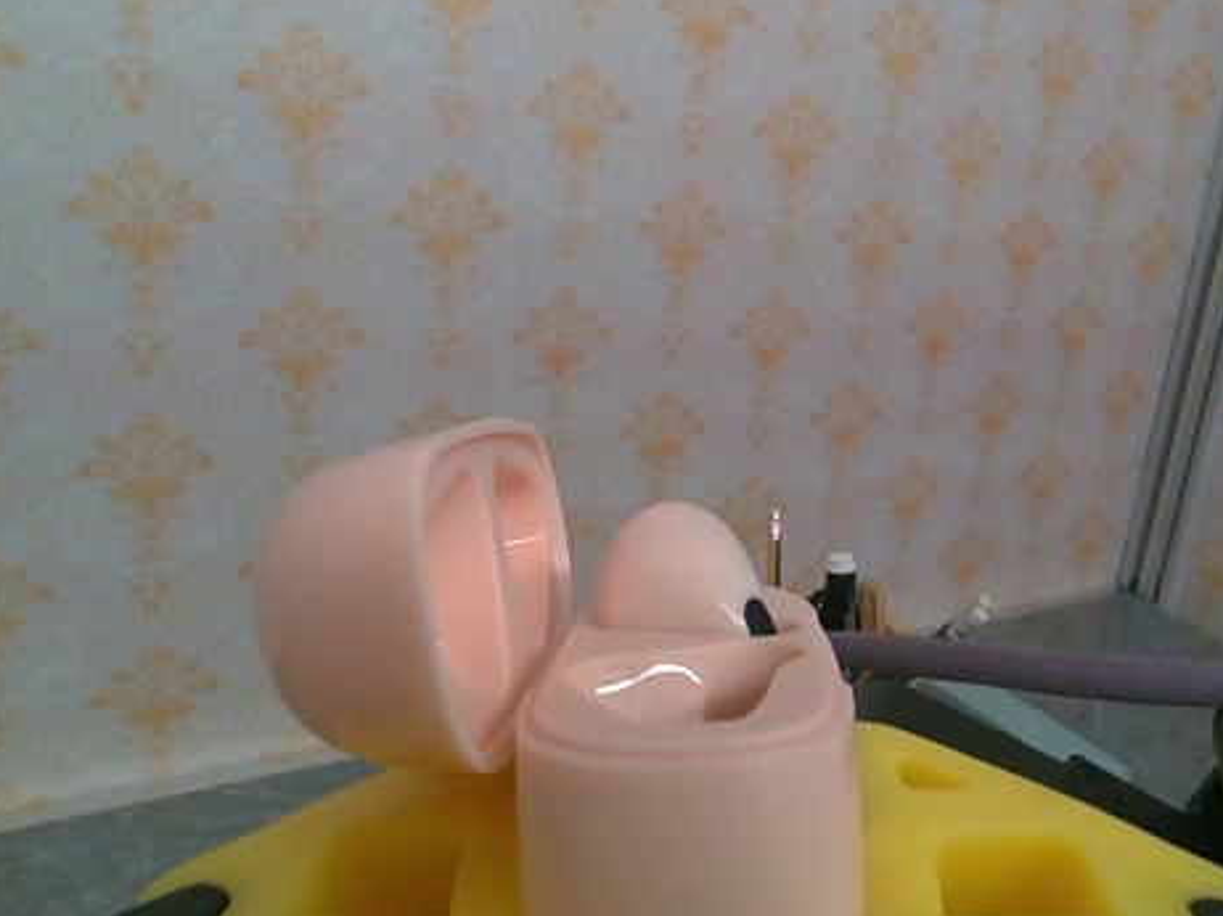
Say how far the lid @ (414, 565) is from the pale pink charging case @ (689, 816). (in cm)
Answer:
2.0 centimeters
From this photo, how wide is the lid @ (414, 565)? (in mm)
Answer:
20 millimeters
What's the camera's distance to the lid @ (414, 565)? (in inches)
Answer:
2.3 inches
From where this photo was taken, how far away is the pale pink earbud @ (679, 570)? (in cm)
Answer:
7.9 centimeters
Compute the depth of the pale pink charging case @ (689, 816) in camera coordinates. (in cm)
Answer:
5.3 centimeters
